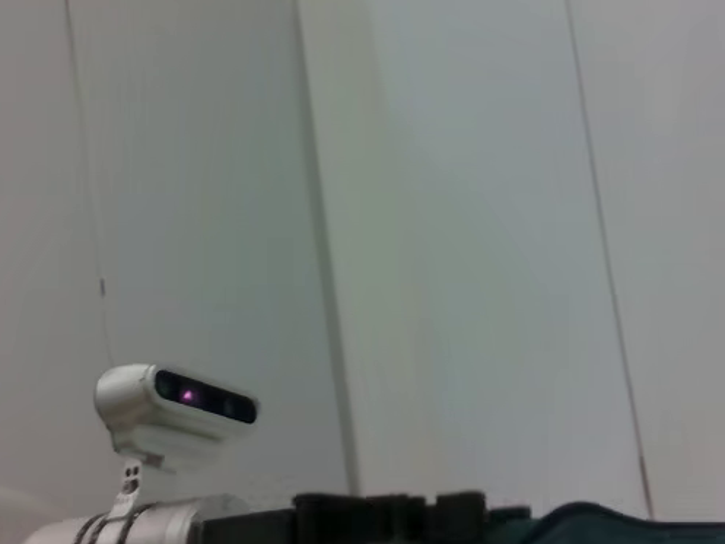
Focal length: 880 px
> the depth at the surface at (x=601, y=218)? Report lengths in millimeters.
718 mm.
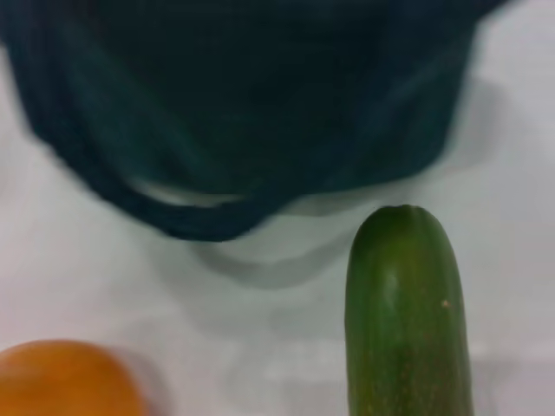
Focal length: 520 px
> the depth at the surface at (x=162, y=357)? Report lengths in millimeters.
255 mm.
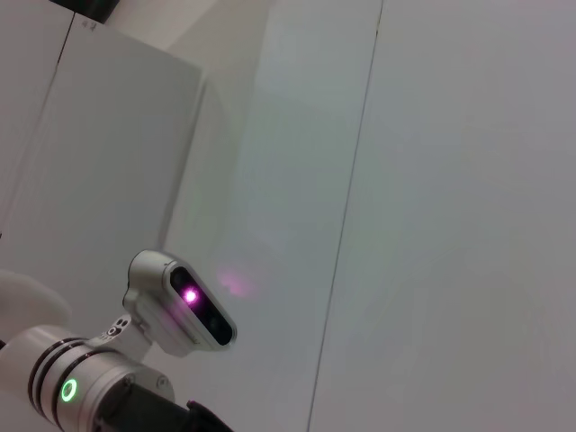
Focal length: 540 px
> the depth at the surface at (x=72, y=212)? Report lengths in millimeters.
1349 mm.
